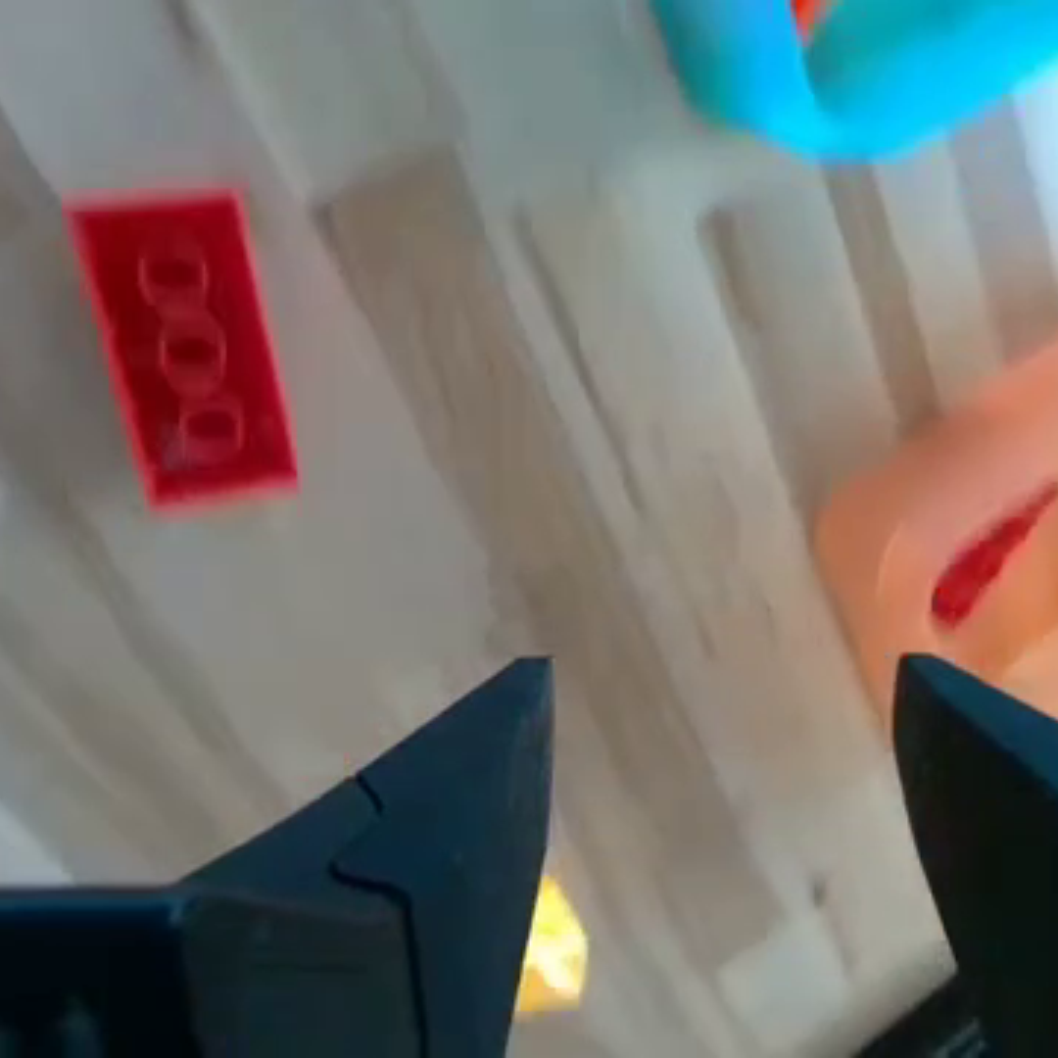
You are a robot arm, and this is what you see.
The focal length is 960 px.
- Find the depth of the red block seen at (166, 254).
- The depth is 0.193 meters.
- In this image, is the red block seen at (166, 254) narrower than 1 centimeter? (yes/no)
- no
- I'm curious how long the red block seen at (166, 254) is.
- It's about 0.063 meters long.
